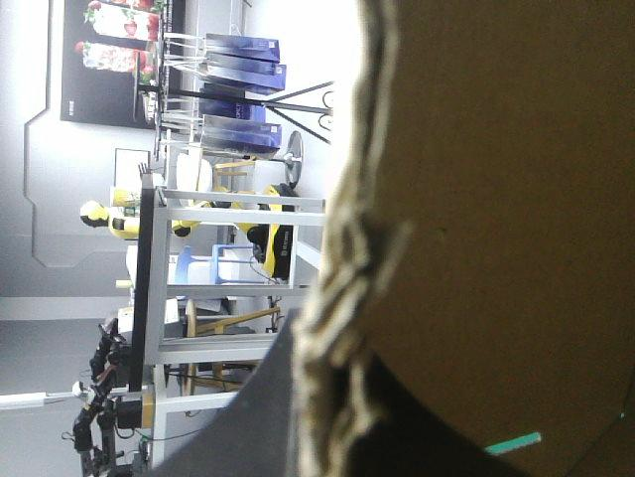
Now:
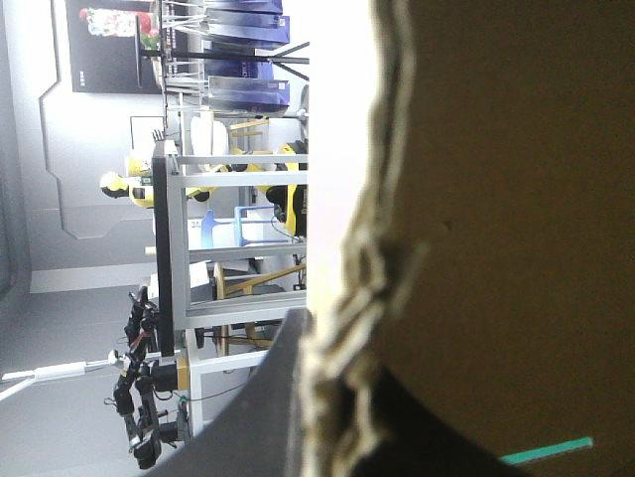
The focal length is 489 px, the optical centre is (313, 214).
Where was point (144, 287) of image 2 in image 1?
[115, 319]
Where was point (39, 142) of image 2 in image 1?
[19, 167]
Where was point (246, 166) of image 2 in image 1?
[230, 204]
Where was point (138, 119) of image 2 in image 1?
[123, 152]
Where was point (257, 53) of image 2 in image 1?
[250, 96]
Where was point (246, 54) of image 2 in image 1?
[240, 96]
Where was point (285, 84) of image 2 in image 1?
[277, 128]
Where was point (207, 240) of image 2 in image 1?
[182, 277]
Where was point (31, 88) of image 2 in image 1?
[18, 114]
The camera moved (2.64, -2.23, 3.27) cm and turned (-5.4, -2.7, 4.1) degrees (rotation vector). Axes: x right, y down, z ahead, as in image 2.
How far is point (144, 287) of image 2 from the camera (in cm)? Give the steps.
Same point in image 1: (115, 319)
Lens distortion: small
With the camera's turn undone = (115, 319) rotated by (5.4, 2.7, -4.1) degrees = (150, 283)
Parallax in x = 150 - 144 = 6 px, too small to triangulate
Depth ≈ 255.2 cm
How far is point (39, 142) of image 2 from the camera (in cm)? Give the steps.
Same point in image 1: (19, 167)
Lens distortion: small
With the camera's turn undone = (19, 167) rotated by (5.4, 2.7, -4.1) degrees = (42, 142)
Parallax in x = 42 - 39 = 3 px, too small to triangulate
Depth ≈ 527.5 cm
